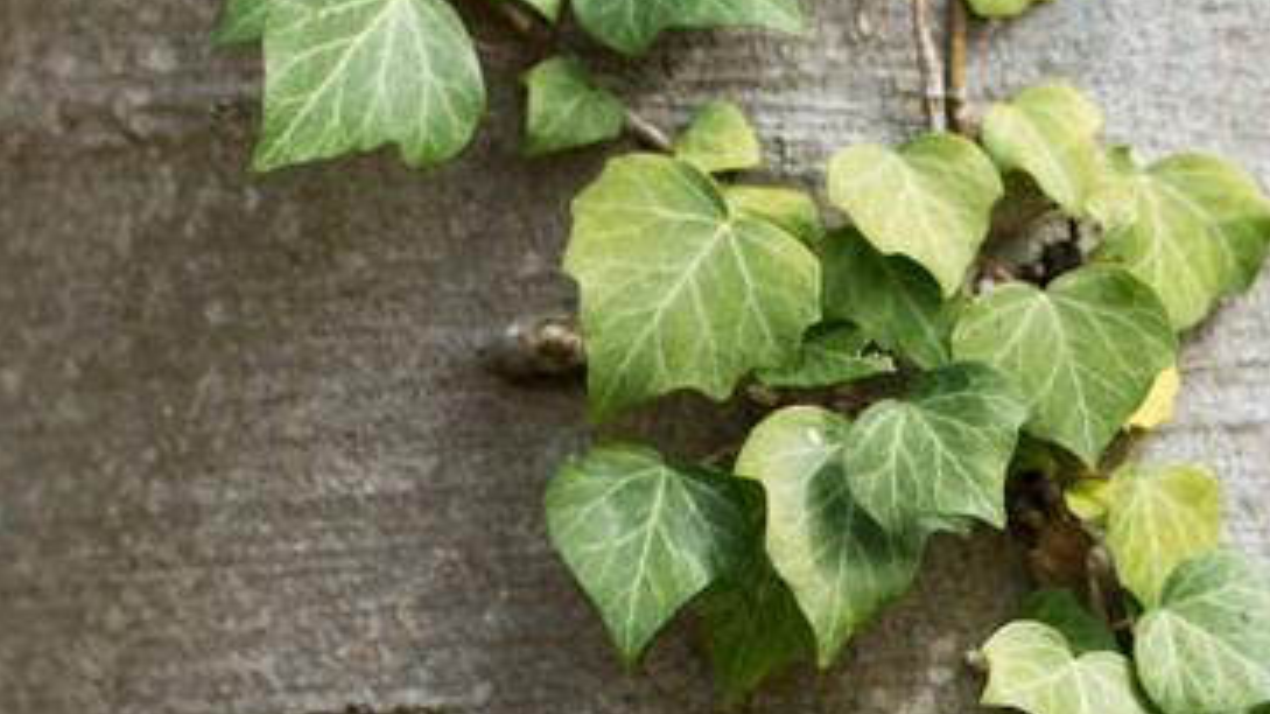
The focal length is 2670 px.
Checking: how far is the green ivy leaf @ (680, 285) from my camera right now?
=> 492 mm
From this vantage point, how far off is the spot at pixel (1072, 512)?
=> 508 mm
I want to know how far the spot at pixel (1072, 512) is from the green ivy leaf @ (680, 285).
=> 85 mm
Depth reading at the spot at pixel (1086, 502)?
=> 506 mm
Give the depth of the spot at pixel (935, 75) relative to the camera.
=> 517 mm
